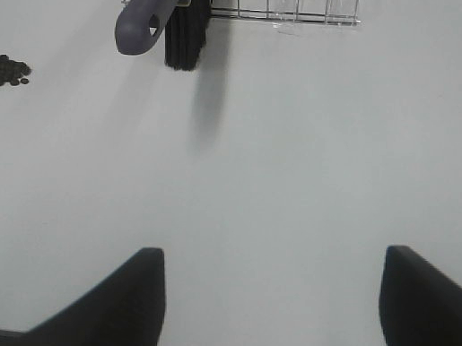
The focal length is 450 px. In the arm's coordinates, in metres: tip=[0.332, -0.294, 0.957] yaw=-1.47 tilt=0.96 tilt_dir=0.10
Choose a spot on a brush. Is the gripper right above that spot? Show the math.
Brush: pixel (155, 7)
Going straight down, the gripper lands: below the picture
Error right in the picture ≈ -0.087 m
Error up in the picture ≈ 0.256 m
Picture right, in the arm's axes = (cos(yaw), sin(yaw)) = (cos(-1.47), sin(-1.47)) = (0.101, -0.995)
Picture up, in the arm's axes = (-sin(yaw), cos(yaw)) = (0.995, 0.101)
Move = error right × picture right + error up × picture up = -0.087 × (0.101, -0.995) + 0.256 × (0.995, 0.101) = (0.246, 0.112) m
Target = tip + move = (0.332, -0.294) + (0.246, 0.112) = (0.578, -0.182) m
Distance to move = √(0.246² + 0.112²) = 0.270 m
Lined up (within 0.02 m)? 0.270 ≥ 0.02, so no
